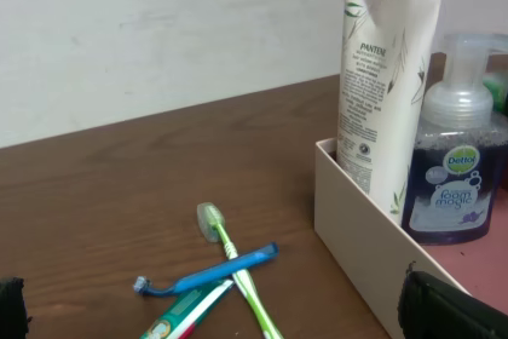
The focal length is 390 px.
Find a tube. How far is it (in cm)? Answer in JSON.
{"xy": [391, 3], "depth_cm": 22.4}
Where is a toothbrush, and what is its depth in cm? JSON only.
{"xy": [221, 270], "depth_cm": 31.3}
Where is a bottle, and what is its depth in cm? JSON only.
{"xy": [463, 143], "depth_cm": 27.4}
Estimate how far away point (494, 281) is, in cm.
28.5
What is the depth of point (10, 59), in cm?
54.6
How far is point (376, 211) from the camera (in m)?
0.240
